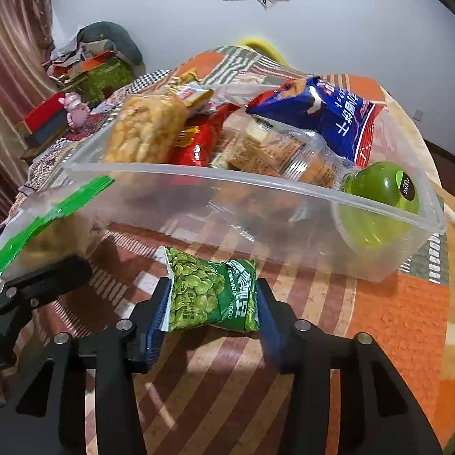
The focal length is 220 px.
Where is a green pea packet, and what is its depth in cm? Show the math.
Location: (212, 293)
Edges: (172, 288), (254, 289)
Apparent size = sqrt((254 - 172)**2 + (289 - 288)**2) = 82 px
Real size ~ 4.2 cm
Depth = focal length * real size / apparent size = 220 * 4.2 / 82 = 11.3 cm
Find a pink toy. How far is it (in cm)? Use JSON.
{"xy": [78, 111], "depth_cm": 78.2}
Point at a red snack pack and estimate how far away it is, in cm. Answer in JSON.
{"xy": [196, 141], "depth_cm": 16.1}
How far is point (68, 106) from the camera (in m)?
0.735
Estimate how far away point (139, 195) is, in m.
0.134
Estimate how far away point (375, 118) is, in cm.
12.5
